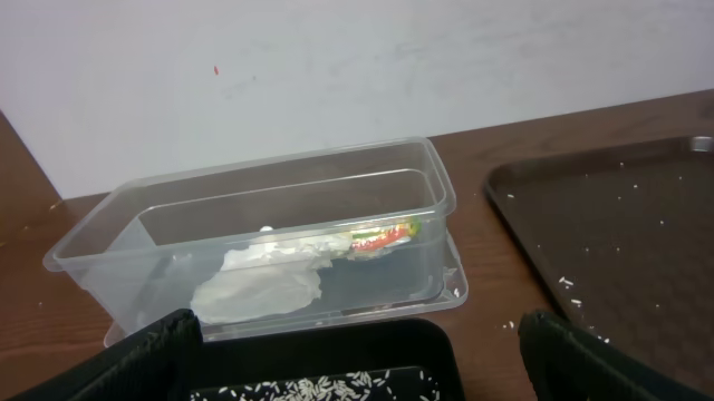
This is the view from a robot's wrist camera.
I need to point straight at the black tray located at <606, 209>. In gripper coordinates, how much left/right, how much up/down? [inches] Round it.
10 in right, 4 in down
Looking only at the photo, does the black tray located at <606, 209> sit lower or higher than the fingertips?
higher
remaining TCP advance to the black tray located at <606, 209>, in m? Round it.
0.26 m
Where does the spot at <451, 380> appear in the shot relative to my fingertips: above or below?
below
